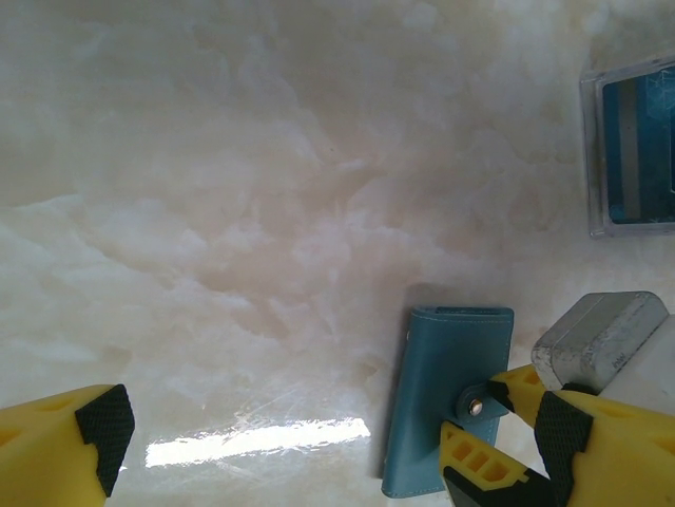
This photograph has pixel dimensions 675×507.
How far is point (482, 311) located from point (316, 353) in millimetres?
101

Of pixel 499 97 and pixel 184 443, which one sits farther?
pixel 499 97

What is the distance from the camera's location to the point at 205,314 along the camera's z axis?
0.612ft

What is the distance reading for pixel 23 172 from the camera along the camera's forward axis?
0.506 ft

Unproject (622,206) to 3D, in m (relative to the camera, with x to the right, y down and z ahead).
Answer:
(0.190, -0.033, 0.266)

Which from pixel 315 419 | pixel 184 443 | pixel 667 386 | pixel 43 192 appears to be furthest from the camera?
pixel 315 419

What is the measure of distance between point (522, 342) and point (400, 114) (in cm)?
16.5

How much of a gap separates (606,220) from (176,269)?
0.27 m

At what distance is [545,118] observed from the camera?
0.25 metres

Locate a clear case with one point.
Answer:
(591, 158)

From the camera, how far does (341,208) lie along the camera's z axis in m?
0.21

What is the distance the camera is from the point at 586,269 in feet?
0.93

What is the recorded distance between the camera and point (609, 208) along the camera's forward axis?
0.893 ft

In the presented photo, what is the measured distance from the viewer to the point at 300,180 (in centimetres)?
19.7

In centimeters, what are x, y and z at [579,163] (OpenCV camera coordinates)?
(16.3, -6.1, 26.9)

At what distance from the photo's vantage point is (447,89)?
22.3cm

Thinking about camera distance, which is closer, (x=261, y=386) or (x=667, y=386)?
(x=667, y=386)

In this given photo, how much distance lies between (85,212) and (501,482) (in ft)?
0.66
